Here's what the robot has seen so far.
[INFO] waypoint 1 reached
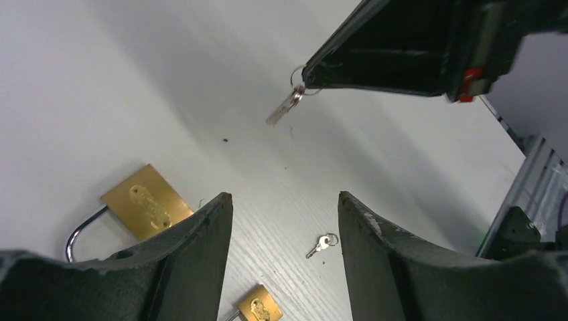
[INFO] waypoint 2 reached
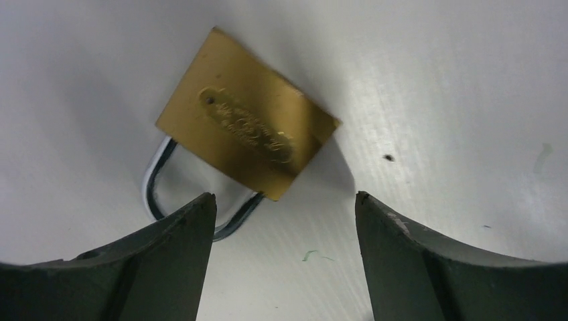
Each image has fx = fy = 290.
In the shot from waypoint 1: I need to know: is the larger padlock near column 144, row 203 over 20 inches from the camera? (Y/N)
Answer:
N
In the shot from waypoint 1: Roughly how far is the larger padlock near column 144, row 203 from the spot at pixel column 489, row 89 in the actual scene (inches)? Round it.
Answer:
Approximately 10 inches.
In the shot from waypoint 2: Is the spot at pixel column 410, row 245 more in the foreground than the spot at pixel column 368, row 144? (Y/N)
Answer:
Y
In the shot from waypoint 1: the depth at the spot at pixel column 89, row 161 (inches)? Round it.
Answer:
Roughly 10 inches from the viewpoint.
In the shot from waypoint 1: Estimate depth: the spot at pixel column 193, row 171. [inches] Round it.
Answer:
12 inches or so.
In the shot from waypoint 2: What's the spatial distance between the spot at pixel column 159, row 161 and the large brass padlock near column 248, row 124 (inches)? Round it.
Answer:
I'd say 2 inches.
